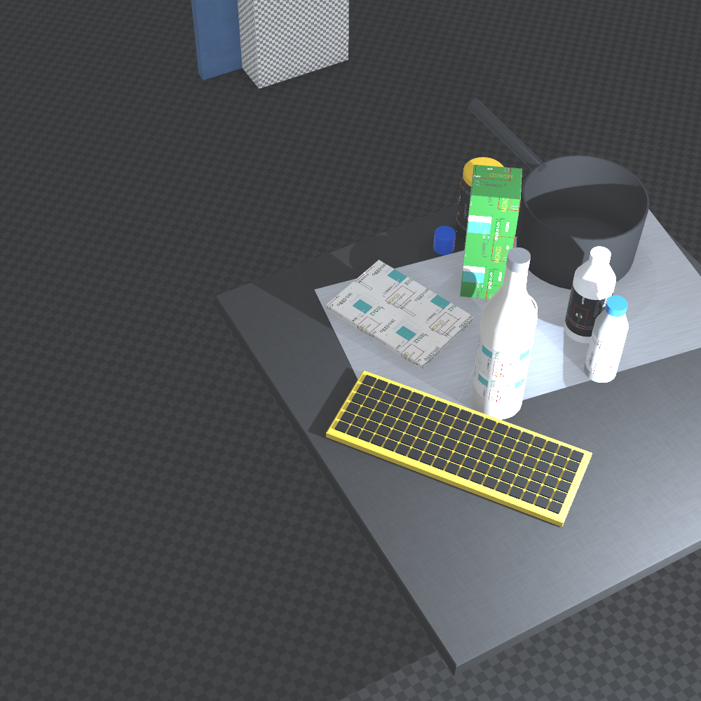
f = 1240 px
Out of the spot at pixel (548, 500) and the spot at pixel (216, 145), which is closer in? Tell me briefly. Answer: It looks like the spot at pixel (548, 500) is nearer.
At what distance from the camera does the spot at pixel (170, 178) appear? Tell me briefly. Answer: The depth is 3.43 meters.
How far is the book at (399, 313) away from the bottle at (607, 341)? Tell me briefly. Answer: That's roughly 0.33 meters.
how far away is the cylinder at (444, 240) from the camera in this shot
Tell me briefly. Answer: Around 2.01 meters.
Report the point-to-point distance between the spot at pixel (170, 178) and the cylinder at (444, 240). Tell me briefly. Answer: It comes to 1.59 meters.
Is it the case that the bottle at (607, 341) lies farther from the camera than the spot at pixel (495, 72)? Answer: No.
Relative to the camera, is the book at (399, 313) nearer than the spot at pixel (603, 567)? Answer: No.
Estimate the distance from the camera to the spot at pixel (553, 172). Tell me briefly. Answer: Maybe 2.04 meters.
